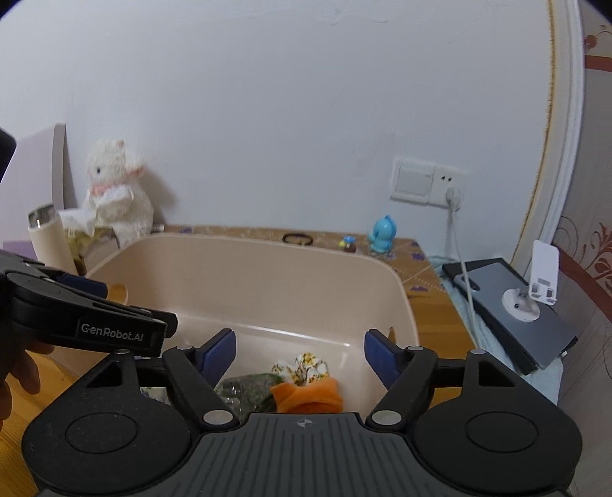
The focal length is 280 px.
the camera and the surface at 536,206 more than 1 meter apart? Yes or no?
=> no
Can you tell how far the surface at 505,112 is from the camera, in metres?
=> 0.449 meters
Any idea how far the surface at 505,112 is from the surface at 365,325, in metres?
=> 0.580 meters
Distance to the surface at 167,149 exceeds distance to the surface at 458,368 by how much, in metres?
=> 0.442 meters
